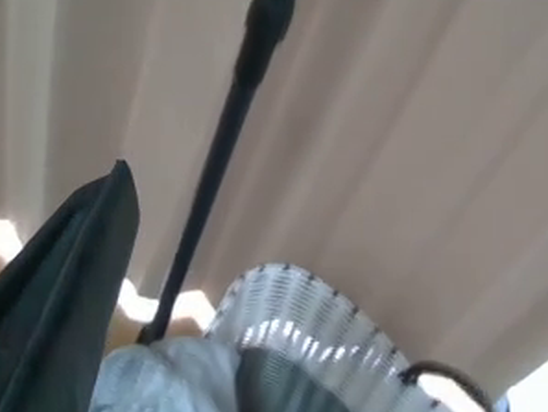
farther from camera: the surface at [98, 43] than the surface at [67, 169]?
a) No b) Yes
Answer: a
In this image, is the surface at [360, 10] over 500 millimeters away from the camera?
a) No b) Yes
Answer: b
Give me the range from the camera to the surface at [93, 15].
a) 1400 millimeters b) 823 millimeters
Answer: b
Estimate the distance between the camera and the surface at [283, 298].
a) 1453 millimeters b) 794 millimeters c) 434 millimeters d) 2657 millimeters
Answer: b
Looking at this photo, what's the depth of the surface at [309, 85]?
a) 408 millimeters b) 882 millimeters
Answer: b
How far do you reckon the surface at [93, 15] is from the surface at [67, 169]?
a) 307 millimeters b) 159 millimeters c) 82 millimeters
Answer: a
